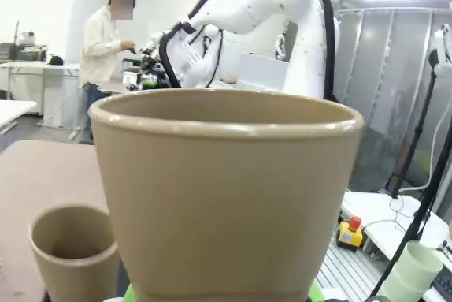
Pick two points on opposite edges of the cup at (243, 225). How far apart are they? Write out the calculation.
Physical size ≈ 6.2 cm
Edge pixels: (112, 221), (333, 228)
Apparent size = √((333 − 112)² + (228 − 221)²) = 221 px
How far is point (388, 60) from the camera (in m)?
2.536
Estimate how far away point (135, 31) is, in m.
3.597
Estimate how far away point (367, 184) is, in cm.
290.4
